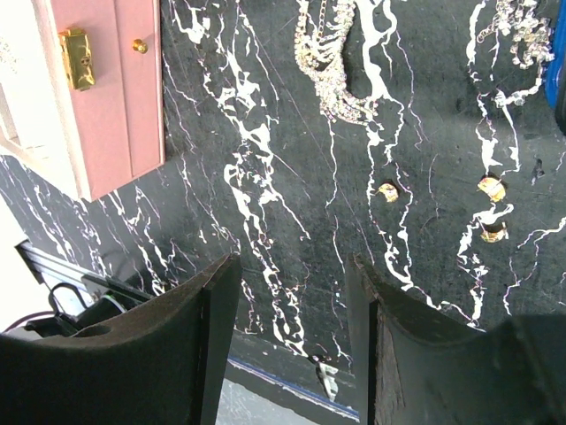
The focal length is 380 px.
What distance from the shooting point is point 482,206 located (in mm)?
212

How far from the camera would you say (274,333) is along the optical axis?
1.354ft

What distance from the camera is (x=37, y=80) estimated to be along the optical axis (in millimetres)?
265

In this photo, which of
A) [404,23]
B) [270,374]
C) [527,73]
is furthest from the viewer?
[270,374]

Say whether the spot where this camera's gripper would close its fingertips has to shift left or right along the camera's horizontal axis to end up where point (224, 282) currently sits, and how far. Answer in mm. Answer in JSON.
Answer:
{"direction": "left", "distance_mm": 21}

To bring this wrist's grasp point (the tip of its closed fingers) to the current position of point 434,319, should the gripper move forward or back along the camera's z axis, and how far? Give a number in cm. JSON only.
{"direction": "back", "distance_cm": 7.0}

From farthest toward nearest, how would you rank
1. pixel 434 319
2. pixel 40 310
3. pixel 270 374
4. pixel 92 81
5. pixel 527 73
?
pixel 40 310
pixel 270 374
pixel 92 81
pixel 527 73
pixel 434 319

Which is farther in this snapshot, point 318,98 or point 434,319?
point 318,98

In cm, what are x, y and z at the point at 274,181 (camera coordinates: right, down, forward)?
(-0.6, -2.3, 29.8)

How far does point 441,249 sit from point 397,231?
3.1 centimetres

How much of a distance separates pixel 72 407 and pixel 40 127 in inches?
12.17

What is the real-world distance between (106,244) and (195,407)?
0.509 m

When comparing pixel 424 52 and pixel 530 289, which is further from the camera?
pixel 530 289

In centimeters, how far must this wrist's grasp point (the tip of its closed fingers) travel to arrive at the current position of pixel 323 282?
18.3

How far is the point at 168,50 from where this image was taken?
0.293 metres

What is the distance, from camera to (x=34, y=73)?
263 mm

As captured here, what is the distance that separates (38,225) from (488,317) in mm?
689

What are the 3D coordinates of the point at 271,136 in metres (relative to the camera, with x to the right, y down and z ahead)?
(-0.007, -0.054, 0.278)

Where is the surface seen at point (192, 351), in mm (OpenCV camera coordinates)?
(-20, 32, 88)

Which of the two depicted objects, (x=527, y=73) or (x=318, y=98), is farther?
(x=318, y=98)

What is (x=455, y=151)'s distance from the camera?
206 millimetres

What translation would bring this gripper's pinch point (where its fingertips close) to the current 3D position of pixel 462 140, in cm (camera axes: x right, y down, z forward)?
(9.4, -5.8, 5.1)

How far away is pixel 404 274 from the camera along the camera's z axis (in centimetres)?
27.0

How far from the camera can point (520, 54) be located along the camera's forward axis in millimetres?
167

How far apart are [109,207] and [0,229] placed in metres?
0.420

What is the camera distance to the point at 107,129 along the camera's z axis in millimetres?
292

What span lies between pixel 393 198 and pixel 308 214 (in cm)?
7.4
